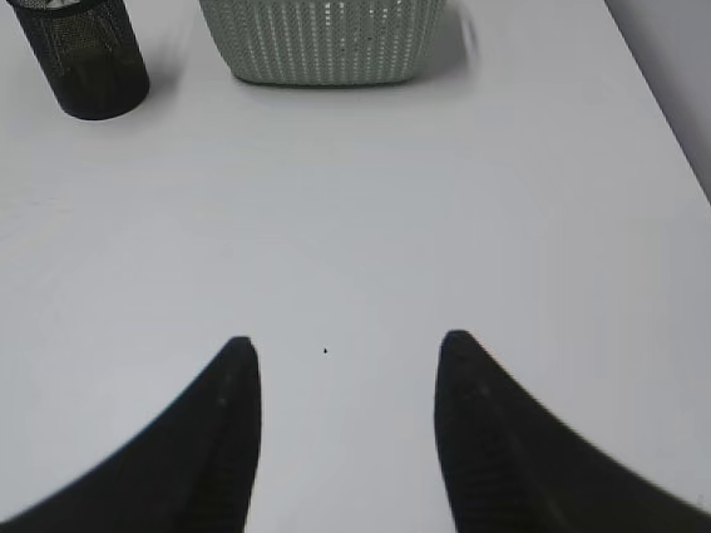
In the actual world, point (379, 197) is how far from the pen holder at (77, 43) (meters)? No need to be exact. 0.25 meters.
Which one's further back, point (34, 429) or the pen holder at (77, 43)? The pen holder at (77, 43).
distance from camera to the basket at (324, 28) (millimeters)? 474 millimeters.
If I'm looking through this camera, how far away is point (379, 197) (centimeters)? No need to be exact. 45 centimeters.
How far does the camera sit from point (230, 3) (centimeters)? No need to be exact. 46 centimeters.
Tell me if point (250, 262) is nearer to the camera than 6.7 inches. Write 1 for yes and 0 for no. 0
